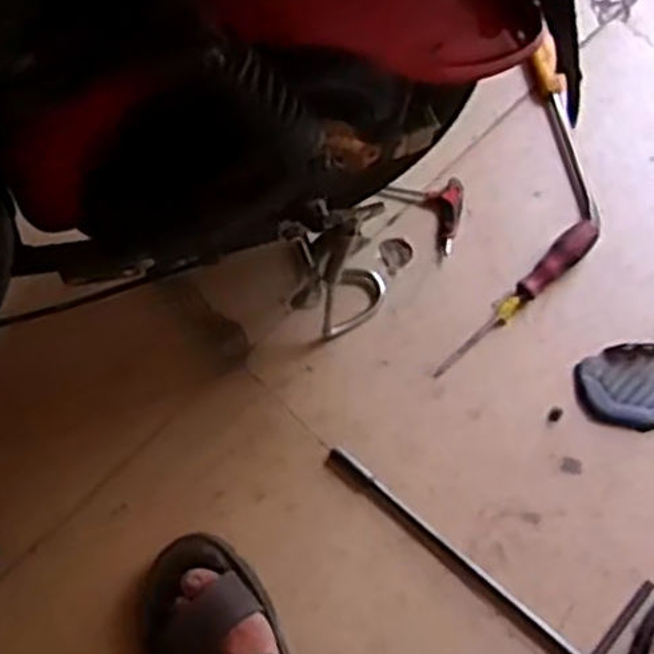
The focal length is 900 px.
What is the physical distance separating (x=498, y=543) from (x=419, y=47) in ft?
1.522

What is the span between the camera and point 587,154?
3.241 feet

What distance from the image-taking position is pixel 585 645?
2.663ft

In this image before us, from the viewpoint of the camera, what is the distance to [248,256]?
93.4 cm

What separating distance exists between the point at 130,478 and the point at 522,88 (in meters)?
0.598

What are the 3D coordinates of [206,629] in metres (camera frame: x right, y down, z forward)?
(-0.100, 0.249, 0.734)

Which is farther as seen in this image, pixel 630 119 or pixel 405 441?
pixel 630 119

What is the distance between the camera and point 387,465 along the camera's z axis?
33.97 inches

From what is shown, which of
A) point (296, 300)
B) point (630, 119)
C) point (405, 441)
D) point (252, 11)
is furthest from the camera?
point (630, 119)

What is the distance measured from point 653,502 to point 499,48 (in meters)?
0.452

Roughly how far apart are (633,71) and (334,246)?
488 millimetres

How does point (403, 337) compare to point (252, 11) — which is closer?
point (252, 11)

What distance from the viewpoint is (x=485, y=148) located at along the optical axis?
0.980m

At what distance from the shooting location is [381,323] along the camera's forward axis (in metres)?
0.916

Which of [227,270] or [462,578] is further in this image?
[227,270]

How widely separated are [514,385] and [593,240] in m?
0.172

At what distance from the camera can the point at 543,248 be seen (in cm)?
92.6

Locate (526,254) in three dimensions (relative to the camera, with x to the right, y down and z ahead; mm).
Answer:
(206, -74, 933)

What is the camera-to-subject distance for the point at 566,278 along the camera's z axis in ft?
3.041

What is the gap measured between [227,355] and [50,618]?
0.298m

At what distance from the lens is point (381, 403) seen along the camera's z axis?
88.6cm

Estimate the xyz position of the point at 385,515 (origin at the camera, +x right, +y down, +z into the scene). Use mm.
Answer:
(55, 179, 849)

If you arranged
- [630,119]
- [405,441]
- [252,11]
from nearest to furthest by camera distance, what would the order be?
[252,11] → [405,441] → [630,119]
